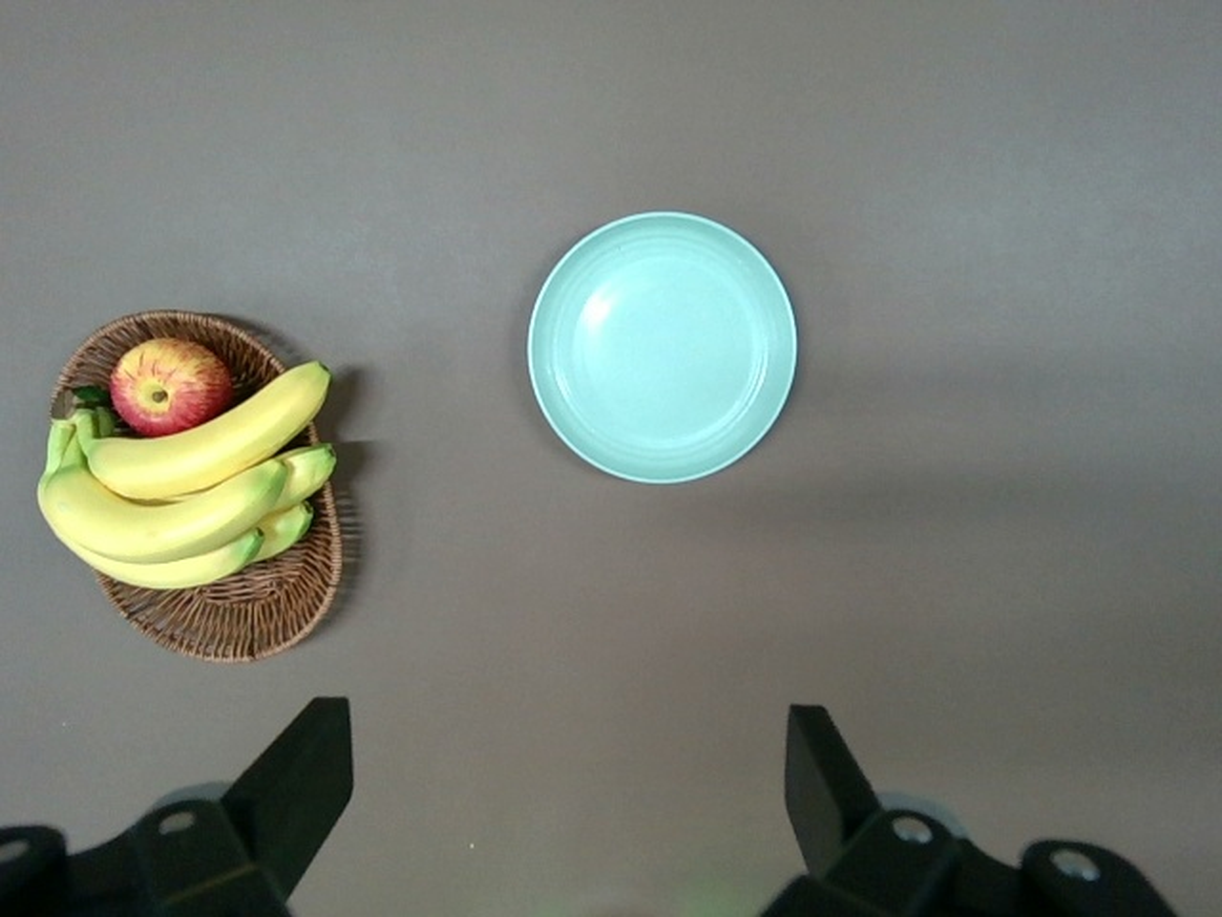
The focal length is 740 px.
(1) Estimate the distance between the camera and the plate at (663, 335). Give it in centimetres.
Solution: around 56.2 centimetres
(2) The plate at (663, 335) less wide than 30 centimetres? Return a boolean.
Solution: true
